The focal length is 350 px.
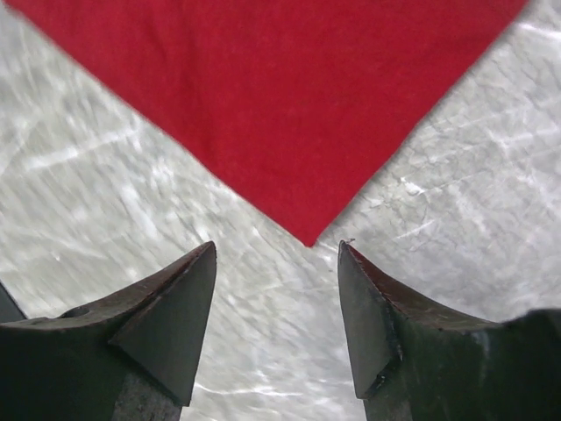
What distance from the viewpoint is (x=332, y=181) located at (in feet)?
0.760

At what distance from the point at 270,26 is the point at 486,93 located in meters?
0.142

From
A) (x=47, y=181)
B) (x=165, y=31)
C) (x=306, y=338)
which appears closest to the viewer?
(x=165, y=31)

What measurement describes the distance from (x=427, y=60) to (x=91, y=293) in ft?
1.062

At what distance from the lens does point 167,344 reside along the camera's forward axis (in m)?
0.092

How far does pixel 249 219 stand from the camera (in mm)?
259

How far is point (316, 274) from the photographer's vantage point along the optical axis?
10.02 inches

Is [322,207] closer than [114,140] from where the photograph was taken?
Yes

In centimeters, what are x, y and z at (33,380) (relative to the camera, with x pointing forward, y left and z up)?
(4.9, 3.7, -2.5)

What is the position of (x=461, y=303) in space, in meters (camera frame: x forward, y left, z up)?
(0.235, -0.119, -0.065)

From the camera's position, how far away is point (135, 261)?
28.9cm

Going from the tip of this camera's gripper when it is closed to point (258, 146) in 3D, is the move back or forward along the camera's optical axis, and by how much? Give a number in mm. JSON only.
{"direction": "forward", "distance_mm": 87}

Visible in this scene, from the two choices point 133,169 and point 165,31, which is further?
point 133,169

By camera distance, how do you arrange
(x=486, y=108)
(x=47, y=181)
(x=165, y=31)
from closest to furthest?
1. (x=486, y=108)
2. (x=165, y=31)
3. (x=47, y=181)

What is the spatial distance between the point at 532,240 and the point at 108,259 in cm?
32.1

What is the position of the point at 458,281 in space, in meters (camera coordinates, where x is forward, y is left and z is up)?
(0.232, -0.116, -0.050)

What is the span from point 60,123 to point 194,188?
13.0cm

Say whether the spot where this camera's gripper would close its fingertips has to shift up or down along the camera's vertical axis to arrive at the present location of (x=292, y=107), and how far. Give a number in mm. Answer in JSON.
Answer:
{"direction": "up", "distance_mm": 85}

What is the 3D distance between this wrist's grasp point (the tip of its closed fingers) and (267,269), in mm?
117

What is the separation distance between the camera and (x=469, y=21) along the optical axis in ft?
0.655

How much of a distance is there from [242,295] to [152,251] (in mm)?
84

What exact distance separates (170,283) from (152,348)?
20 mm

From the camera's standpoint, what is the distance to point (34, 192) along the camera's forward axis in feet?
0.988

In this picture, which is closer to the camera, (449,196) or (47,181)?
(449,196)

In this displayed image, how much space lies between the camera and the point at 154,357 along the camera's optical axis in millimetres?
83

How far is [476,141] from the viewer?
0.216 metres

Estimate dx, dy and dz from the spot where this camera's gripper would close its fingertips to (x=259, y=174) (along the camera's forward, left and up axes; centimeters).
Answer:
(9.0, 1.4, 4.2)
